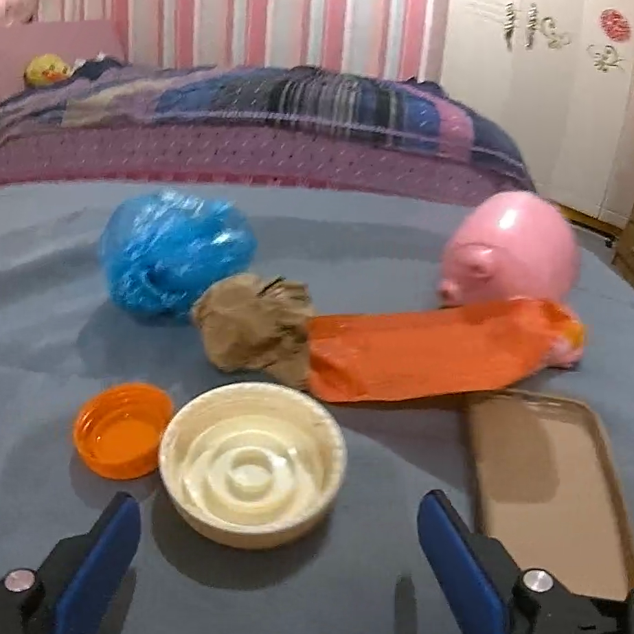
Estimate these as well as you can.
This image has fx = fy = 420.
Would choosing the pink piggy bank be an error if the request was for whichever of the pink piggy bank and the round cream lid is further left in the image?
Yes.
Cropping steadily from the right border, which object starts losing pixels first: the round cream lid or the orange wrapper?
The orange wrapper.
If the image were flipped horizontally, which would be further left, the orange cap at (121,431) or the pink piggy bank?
The pink piggy bank.
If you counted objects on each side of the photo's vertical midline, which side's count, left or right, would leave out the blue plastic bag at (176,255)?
Right.
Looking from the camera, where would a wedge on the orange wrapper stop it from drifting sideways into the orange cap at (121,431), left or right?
Left.
